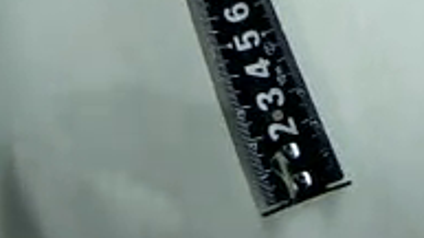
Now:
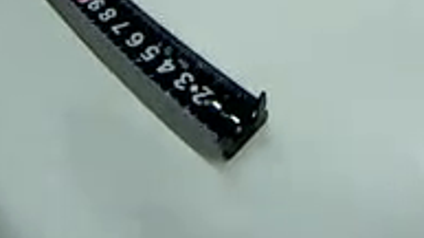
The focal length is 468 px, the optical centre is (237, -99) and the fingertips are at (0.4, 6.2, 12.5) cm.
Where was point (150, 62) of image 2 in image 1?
[242, 55]
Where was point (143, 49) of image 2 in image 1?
[241, 32]
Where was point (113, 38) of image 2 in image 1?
[210, 1]
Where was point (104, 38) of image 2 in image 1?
out of view
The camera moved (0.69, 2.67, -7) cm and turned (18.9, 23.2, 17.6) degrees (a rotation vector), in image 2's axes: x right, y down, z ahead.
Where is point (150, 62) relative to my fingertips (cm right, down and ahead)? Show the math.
In image 1: (242, 55)
Lens distortion: large, but it mostly cancels out here
Without the rotation = (242, 55) rotated by (-18.9, -23.2, -17.6) degrees = (115, 295)
Parallax in y = 295 - 62 = 233 px
Pixels from centre = 295 - (-99) = 394 px
Depth = (focal length * move down - pixels from centre * move ahead) / parallax = (468 * 2.67 - 394 * (-7)) / 233 = (1249.56 - (-2758)) / 233 = 4007.56 / 233 = 17.2 cm
Right of the camera ~ -3.4 cm
Down from the camera ~ 6.3 cm
From the fingertips = (right, down, depth) - fingertips = (-3.4, 6.3, 17.2) - (0.4, 6.2, 12.5) = (-3.8, 0.1, 4.7) cm
Would closing now pinch that exact spot? no
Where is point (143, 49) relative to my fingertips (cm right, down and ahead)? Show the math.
In image 1: (241, 32)
Lens distortion: large, but it mostly cancels out here
Without the rotation = (241, 32) rotated by (-18.9, -23.2, -17.6) degrees = (106, 263)
Parallax in y = 263 - 49 = 214 px
Pixels from centre = 263 - (-99) = 362 px
Depth = (focal length * move down - pixels from centre * move ahead) / parallax = (468 * 2.67 - 362 * (-7)) / 214 = (1249.56 - (-2534)) / 214 = 3783.56 / 214 = 17.7 cm
Right of the camera ~ -3.7 cm
Down from the camera ~ 5.9 cm
From the fingertips = (right, down, depth) - fingertips = (-3.7, 5.9, 17.7) - (0.4, 6.2, 12.5) = (-4.1, -0.3, 5.2) cm
Would closing now pinch that exact spot? no
